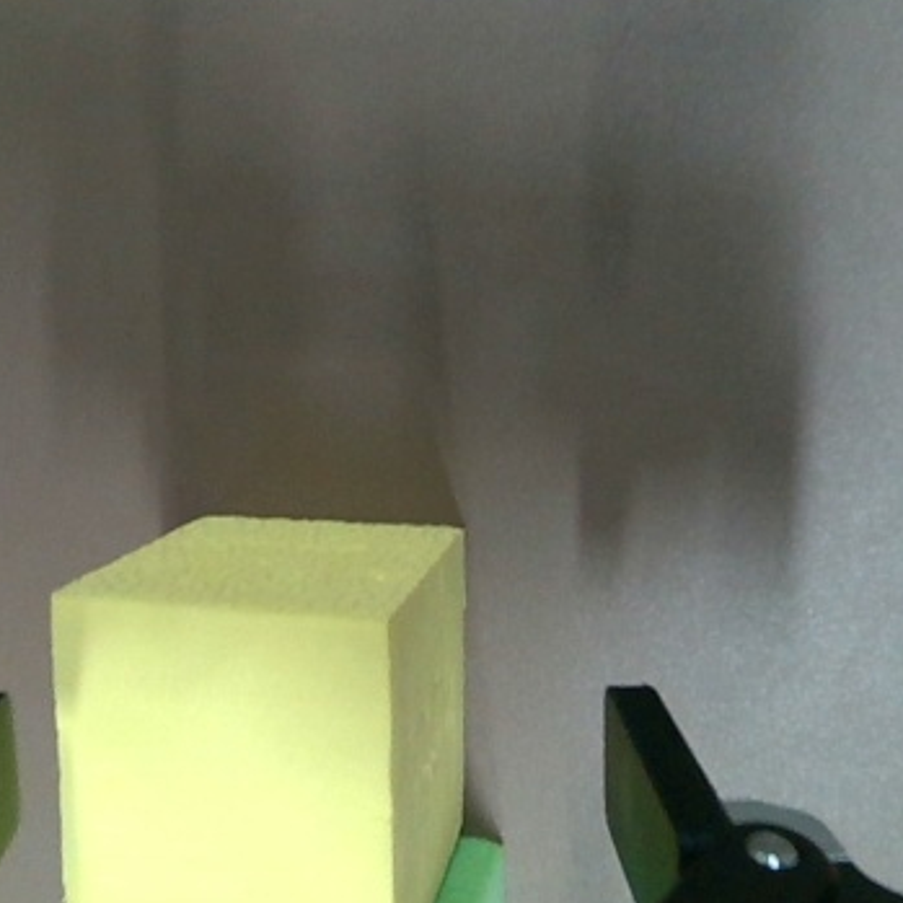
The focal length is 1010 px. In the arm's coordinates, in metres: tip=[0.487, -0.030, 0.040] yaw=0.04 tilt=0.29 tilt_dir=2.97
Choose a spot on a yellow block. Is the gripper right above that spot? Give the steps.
Yellow block: at (260, 671)
Spot straight below the gripper: (312, 702)
Offset right in the image ≈ -0.002 m
Offset up in the image ≈ 0.012 m
Image right, in the arm's axes = (cos(yaw), sin(yaw)) = (cos(0.04), sin(0.04)) = (0.999, 0.040)
Image up, in the arm's axes = (-sin(yaw), cos(yaw)) = (-0.040, 0.999)
Move = offset right · image right + offset up · image up = -0.002 · (0.999, 0.040) + 0.012 · (-0.040, 0.999) = (-0.002, 0.012) m
New position = tip + move = (0.487, -0.030) + (-0.002, 0.012) = (0.485, -0.018) m
Length of the move = √((-0.002)² + 0.012²) = 0.012 m
Lined up (within 0.02 m)? 0.012 < 0.02, so yes
